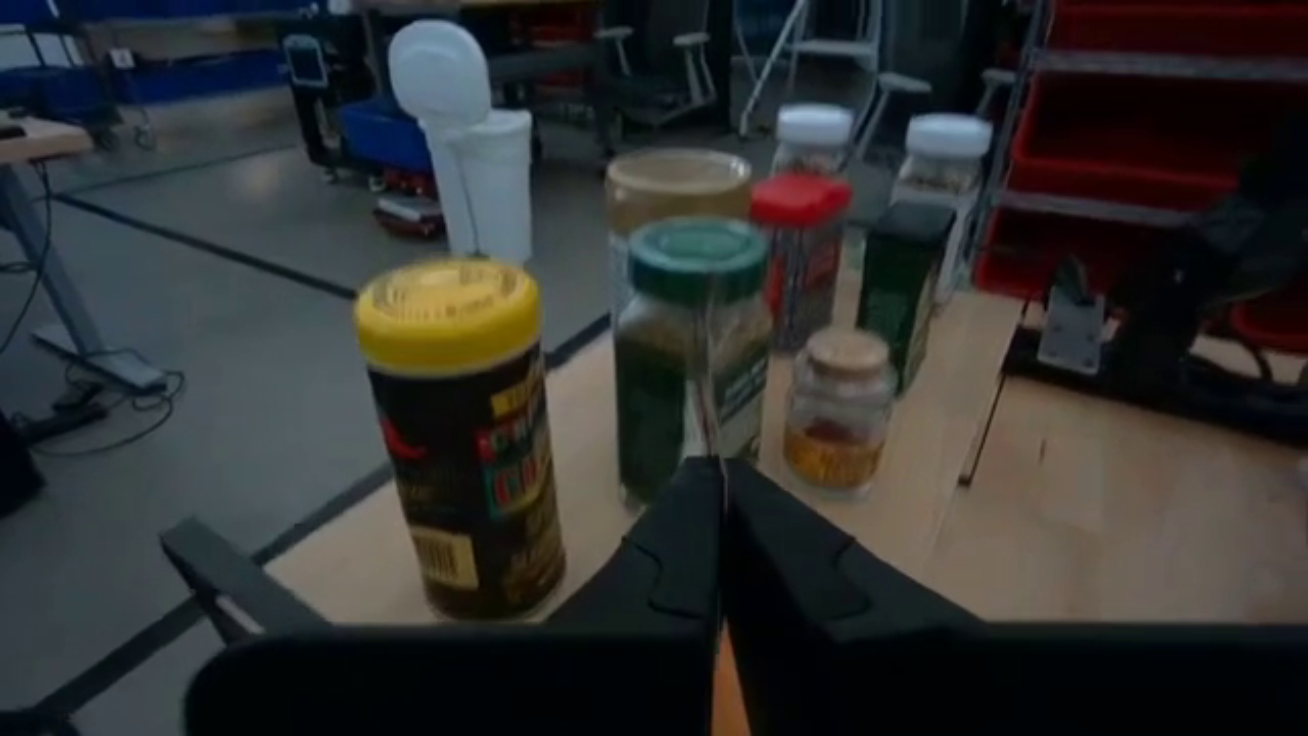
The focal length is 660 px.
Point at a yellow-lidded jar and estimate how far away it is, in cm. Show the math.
Position in the image: (454, 442)
Edge pixels: (384, 446), (549, 431)
Size in pixels = sqrt((549 - 384)^2 + (446 - 431)^2) = 166 px
Real size: about 4.5 cm
Distance from the camera = focal length * real size / size in pixels = 660 * 4.5 / 166 = 17.9 cm
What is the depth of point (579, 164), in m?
4.11
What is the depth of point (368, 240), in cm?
301.3
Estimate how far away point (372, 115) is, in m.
2.88
